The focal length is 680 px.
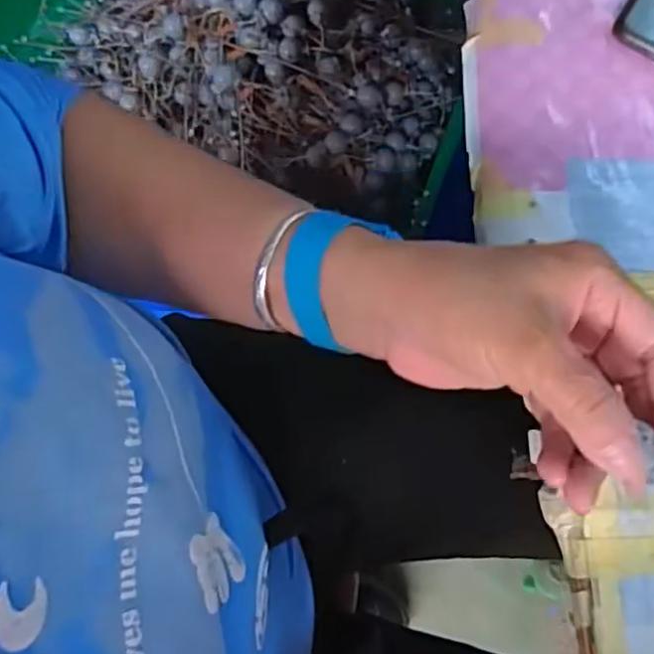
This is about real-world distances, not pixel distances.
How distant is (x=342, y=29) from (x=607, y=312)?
55.2 cm

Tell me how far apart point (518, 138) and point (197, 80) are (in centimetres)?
46.7

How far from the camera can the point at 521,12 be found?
386mm

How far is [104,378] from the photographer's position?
0.883 ft

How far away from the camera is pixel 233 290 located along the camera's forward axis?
342 millimetres

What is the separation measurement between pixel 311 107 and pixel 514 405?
16.15 inches

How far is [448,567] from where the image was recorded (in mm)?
1002

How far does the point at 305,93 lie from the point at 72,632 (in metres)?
0.573

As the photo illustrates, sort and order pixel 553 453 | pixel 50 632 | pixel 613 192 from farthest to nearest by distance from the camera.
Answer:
1. pixel 613 192
2. pixel 553 453
3. pixel 50 632

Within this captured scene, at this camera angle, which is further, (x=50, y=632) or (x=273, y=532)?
(x=273, y=532)

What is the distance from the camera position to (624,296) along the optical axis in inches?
10.11

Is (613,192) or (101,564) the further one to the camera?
(613,192)

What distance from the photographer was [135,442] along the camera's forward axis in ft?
0.898

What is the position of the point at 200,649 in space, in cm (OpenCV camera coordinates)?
(-4.8, 12.8, 27.9)

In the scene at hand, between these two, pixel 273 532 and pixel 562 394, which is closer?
pixel 562 394

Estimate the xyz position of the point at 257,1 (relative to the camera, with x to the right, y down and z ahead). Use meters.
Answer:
(-0.066, -0.332, 0.703)

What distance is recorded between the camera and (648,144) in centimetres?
36.1

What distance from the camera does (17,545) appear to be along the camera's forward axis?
0.230 meters

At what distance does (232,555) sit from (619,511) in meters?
0.190

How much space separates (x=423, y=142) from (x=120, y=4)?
1.303ft

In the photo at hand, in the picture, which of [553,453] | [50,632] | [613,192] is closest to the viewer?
[50,632]

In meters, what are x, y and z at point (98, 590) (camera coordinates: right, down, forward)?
(-0.078, 0.092, 0.251)

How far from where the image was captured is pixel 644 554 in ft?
1.017
